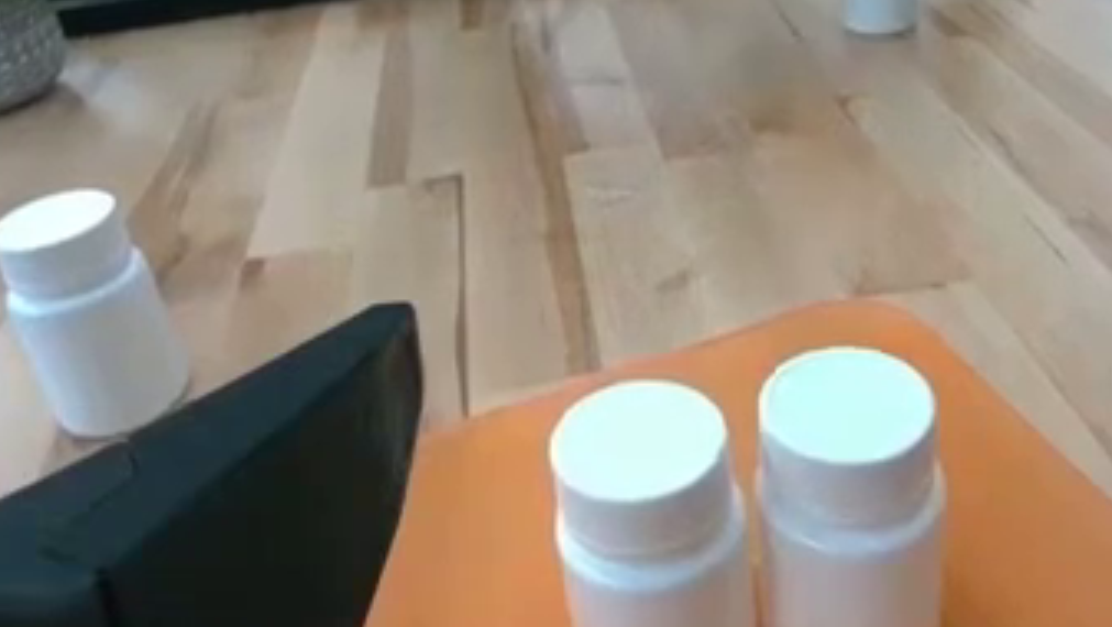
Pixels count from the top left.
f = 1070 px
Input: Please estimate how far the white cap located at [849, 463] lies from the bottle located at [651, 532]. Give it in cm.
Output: 4.2cm
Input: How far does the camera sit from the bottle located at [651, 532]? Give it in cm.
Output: 21.2cm
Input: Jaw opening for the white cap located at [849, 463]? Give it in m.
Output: 0.033m
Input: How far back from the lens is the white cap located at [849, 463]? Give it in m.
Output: 0.207m
